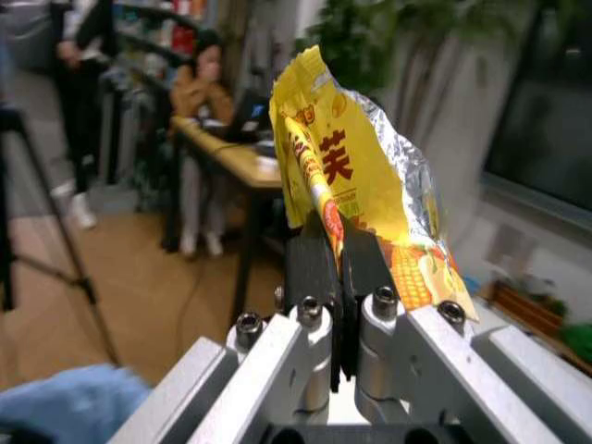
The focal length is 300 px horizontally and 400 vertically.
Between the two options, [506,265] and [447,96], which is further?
[447,96]

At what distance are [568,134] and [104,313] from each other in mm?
2753

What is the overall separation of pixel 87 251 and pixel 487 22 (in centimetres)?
292.2

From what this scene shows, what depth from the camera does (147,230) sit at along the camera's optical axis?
2.262 metres

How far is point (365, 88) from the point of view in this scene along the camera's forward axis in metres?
2.367

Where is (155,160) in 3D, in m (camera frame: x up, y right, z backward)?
(0.328, -0.940, -2.004)

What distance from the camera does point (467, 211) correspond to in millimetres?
2297

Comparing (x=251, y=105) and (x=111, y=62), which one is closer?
(x=251, y=105)

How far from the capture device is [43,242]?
6.035 feet

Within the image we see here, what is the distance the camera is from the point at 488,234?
2183mm

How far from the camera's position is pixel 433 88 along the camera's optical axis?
7.818 feet

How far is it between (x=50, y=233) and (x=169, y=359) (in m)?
1.206

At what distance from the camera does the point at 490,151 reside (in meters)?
2.073

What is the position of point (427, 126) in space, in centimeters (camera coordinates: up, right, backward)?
(62.1, 111.6, -248.5)

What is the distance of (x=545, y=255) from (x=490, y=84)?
0.966 m

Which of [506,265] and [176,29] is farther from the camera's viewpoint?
[176,29]

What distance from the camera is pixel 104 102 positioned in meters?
2.389
